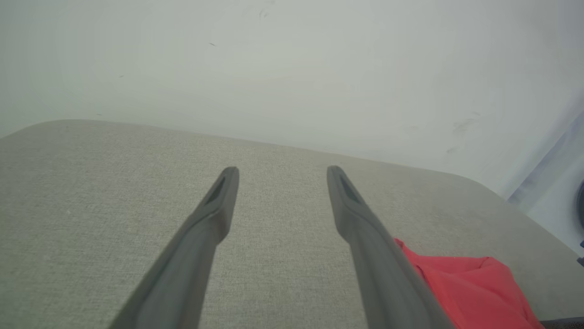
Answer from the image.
From where this photo was taken, how far away is point (x=524, y=220)? (Unit: cm) Reply in plain English. From the lens, point (x=524, y=220) is about 48.1 centimeters away.
From where this photo was taken, how far away is point (x=474, y=19)? (Unit: cm) Reply in plain English. From the lens, point (x=474, y=19) is about 59.0 centimeters away.
From where this photo was taken, how far away is point (x=494, y=266)? (Unit: cm) Reply in plain English. From the lens, point (x=494, y=266) is about 29.0 centimeters away.
From where this photo was taken, how far away is point (x=69, y=263)? (Unit: cm) Reply in plain English. From the lens, point (x=69, y=263) is about 18.5 centimeters away.
